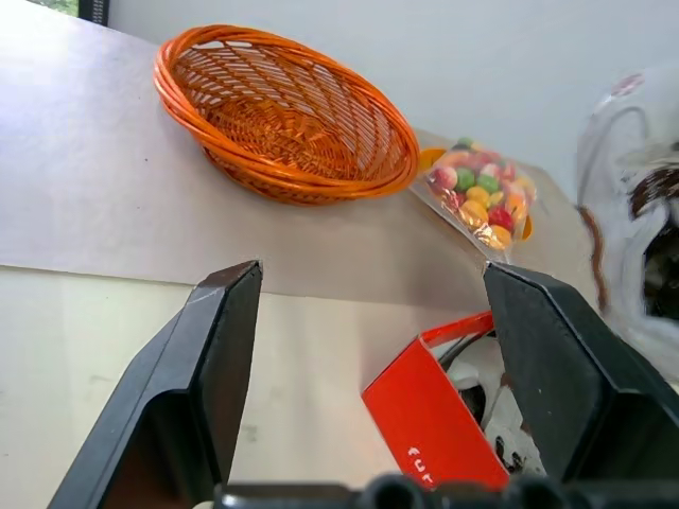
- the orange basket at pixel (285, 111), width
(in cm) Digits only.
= 22.1
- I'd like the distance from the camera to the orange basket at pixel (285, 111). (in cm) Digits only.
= 42.3
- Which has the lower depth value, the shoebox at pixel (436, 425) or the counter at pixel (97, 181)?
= shoebox
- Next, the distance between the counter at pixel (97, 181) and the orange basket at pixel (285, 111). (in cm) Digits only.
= 20.1
